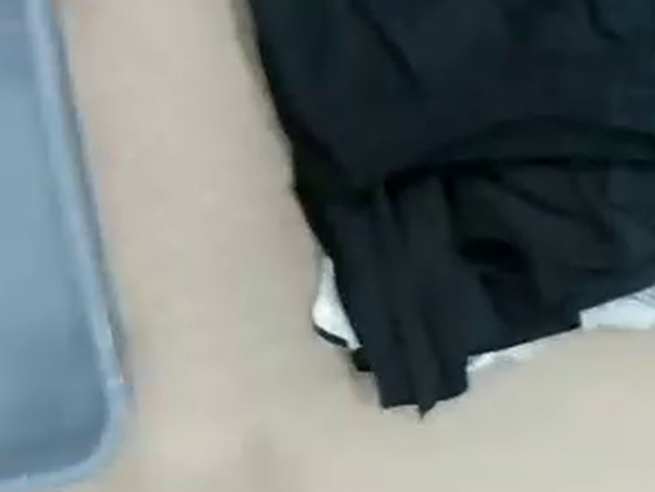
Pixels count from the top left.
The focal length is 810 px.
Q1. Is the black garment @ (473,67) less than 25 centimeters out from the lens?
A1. No

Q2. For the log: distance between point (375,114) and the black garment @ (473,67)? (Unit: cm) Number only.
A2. 5.0

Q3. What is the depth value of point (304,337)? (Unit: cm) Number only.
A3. 40.5

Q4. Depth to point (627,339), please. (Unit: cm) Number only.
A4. 42.8

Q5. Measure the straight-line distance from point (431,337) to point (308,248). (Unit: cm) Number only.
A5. 8.5

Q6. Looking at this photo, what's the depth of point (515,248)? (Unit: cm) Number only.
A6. 36.3

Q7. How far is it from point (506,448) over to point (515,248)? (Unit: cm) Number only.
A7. 11.8

